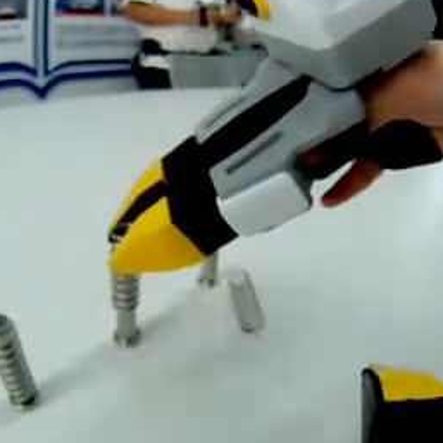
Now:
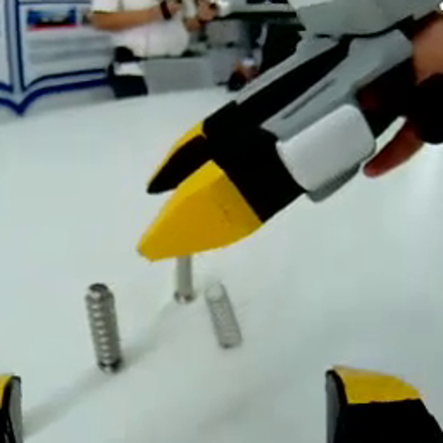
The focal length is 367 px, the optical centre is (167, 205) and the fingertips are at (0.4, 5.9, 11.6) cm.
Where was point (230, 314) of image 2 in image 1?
[252, 300]
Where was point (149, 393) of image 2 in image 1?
[165, 371]
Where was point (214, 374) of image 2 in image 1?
[233, 356]
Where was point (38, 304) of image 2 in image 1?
[58, 277]
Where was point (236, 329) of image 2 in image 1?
[258, 315]
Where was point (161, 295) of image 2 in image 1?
[183, 278]
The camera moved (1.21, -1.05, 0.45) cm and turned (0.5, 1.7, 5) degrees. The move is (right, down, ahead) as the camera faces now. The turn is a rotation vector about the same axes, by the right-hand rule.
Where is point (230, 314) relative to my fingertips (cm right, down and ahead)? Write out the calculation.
In image 1: (252, 300)
Lens distortion: too large to triangulate
Depth: about 23.2 cm
Right of the camera: about 4.2 cm
Down from the camera: about 7.2 cm
Offset = (right, down, depth) - fingertips = (4.2, 7.2, 23.2) - (0.4, 5.9, 11.6) = (3.8, 1.3, 11.6) cm
Would the fingertips close on that exact spot? no
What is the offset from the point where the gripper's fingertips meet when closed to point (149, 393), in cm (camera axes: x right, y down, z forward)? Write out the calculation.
In image 1: (165, 371)
Lens distortion: too large to triangulate
Depth: about 18.5 cm
Right of the camera: about -1.0 cm
Down from the camera: about 10.5 cm
Offset = (right, down, depth) - fingertips = (-1.0, 10.5, 18.5) - (0.4, 5.9, 11.6) = (-1.4, 4.6, 6.9) cm
Would the fingertips close on that exact spot? no
